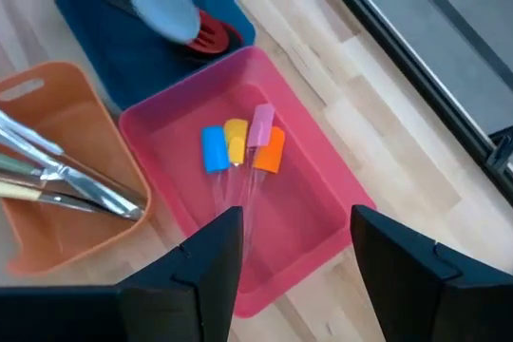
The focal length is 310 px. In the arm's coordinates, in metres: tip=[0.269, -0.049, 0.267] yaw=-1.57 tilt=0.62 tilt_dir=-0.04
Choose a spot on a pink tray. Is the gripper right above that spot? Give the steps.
Pink tray: pixel (294, 241)
Where the gripper would land: (275, 242)
Error right in the image: about 0.024 m
Error up in the image: about 0.002 m
Image right, in the arm's axes = (cos(yaw), sin(yaw)) = (cos(-1.57), sin(-1.57)) = (0.001, -1.000)
Image up, in the arm's axes = (-sin(yaw), cos(yaw)) = (1.000, 0.001)
Move = error right * image right + error up * image up = 0.024 * (0.001, -1.000) + 0.002 * (1.000, 0.001) = (0.002, -0.024) m
New position = tip + move = (0.269, -0.049) + (0.002, -0.024) = (0.271, -0.073) m
Length of the move = sqrt(0.002^2 + (-0.024)^2) = 0.024 m
Lined up (within 0.02 m)? 0.024 >= 0.02, so no
